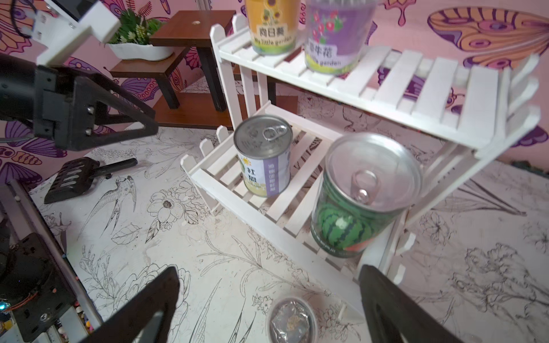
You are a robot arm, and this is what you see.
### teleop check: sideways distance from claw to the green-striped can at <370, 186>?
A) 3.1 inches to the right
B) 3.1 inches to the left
A

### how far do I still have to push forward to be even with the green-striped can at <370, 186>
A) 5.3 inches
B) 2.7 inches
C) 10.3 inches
B

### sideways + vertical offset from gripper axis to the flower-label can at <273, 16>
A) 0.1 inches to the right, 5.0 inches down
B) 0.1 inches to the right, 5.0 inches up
B

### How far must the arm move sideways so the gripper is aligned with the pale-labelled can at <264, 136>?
0.4 inches to the left

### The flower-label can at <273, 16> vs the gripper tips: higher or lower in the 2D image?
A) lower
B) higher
B

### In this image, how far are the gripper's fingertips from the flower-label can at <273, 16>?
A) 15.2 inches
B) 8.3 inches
B

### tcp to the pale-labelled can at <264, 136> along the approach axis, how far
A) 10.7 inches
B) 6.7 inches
B

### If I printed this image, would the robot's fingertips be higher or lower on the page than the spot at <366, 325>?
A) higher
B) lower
A

